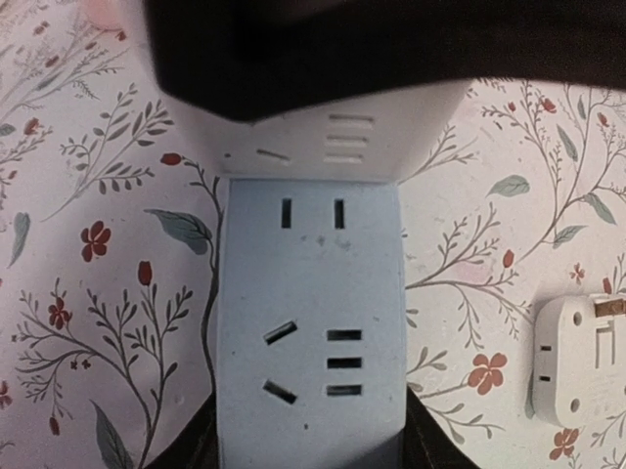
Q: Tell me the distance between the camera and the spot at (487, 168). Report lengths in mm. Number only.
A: 137
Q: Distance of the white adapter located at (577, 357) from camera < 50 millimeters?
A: no
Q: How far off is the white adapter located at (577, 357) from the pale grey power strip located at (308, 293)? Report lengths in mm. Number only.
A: 116
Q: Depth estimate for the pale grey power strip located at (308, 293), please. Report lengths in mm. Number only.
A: 74
